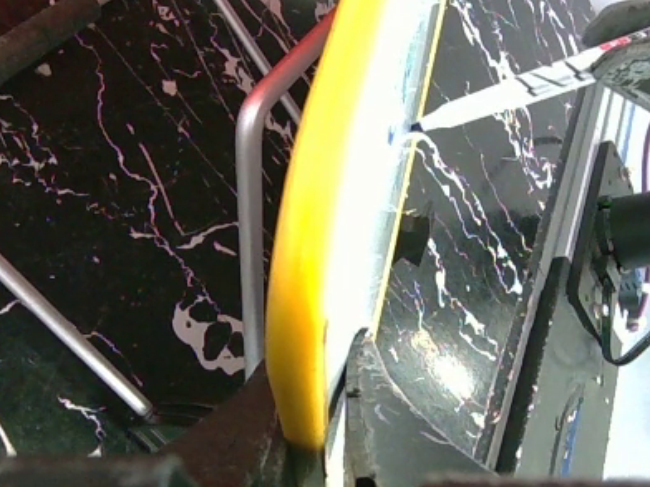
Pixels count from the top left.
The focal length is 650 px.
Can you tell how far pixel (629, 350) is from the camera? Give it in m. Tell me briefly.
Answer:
I'd say 0.564m.
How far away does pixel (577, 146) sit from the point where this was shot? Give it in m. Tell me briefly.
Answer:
That's 0.555m.
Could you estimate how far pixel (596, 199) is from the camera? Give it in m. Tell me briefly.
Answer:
0.525m from the camera.
